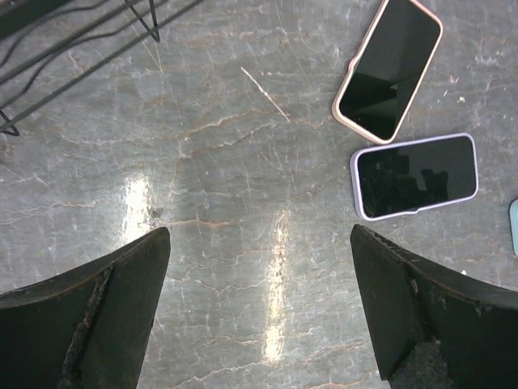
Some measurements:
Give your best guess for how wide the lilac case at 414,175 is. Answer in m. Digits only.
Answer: 0.075
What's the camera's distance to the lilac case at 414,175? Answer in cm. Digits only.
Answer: 34.0
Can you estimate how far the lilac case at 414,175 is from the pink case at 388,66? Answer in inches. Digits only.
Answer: 4.6
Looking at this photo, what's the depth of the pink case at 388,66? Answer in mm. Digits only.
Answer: 328
